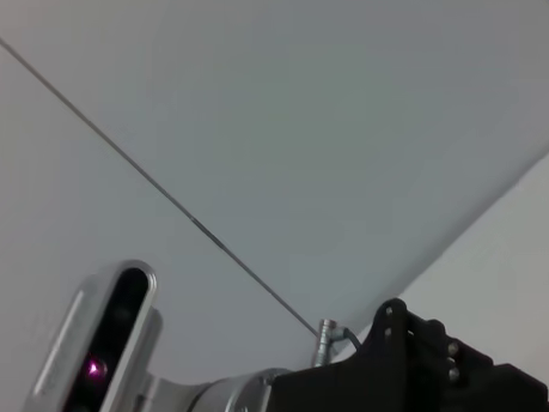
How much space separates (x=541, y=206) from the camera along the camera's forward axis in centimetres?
72.4

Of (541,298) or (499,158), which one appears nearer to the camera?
(541,298)

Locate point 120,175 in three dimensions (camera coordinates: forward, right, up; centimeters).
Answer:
(69.9, -14.8, 2.9)

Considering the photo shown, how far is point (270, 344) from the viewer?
30.59 inches

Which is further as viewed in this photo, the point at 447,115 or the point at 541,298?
the point at 447,115

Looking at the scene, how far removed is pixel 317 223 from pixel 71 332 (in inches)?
17.40

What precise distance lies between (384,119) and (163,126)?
22.5 cm

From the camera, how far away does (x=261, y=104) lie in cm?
71.0

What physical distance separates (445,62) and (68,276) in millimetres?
433

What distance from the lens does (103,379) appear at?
1.070 feet

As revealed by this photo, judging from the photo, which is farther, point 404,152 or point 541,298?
point 404,152

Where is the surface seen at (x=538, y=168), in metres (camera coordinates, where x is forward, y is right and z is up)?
(0.778, 0.286, 0.041)

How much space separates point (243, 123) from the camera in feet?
2.334

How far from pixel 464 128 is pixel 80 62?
39.4cm

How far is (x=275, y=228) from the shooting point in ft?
2.446

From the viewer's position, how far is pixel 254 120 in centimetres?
71.3

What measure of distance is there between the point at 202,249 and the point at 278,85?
0.181 m

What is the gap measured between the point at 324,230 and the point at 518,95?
0.254m

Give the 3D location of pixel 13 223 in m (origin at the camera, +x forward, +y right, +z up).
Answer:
(0.690, -0.243, -0.016)

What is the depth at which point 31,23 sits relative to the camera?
650mm

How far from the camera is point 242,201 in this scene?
0.731 m
